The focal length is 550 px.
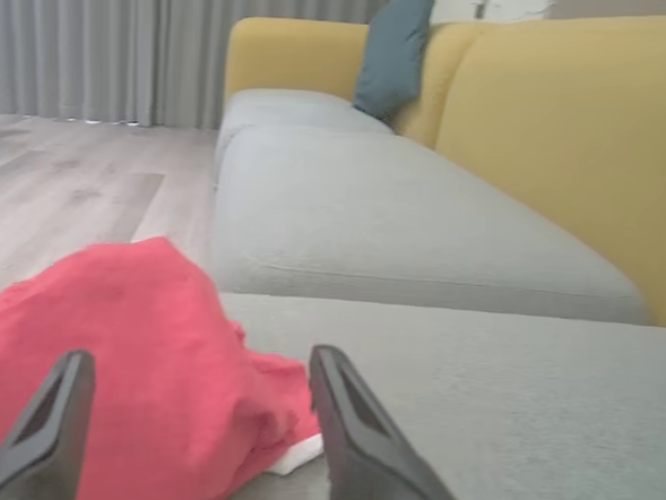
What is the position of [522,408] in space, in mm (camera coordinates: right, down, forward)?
(119, 103, 379)

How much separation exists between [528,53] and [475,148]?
24.0 centimetres

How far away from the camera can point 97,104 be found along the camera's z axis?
140.25 inches

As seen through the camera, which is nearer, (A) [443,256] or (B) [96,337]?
(B) [96,337]

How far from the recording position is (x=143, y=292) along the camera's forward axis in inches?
8.96

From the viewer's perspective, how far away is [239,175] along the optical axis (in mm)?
1103

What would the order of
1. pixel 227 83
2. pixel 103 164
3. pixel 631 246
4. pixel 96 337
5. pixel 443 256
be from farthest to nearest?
pixel 227 83 > pixel 103 164 > pixel 631 246 > pixel 443 256 > pixel 96 337

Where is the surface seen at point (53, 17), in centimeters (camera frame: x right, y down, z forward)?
(-173.5, -148.6, 334.4)

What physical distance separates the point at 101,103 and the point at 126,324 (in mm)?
3791

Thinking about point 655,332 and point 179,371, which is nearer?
point 179,371

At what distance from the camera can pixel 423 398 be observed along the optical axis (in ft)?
1.221

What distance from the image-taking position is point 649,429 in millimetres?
383

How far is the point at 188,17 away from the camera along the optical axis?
3519 millimetres

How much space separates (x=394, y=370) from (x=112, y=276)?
24.0cm

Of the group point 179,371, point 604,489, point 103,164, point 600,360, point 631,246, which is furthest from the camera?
point 103,164

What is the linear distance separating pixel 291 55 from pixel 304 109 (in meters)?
0.996

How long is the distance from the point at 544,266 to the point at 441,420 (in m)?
0.482

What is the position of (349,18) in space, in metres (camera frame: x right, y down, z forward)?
(0.081, -1.419, 3.703)

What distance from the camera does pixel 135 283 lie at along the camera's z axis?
227mm

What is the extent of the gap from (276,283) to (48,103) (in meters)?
3.505

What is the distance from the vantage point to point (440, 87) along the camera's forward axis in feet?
5.894

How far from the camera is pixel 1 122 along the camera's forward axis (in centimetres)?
319.2

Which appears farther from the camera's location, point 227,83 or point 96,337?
point 227,83
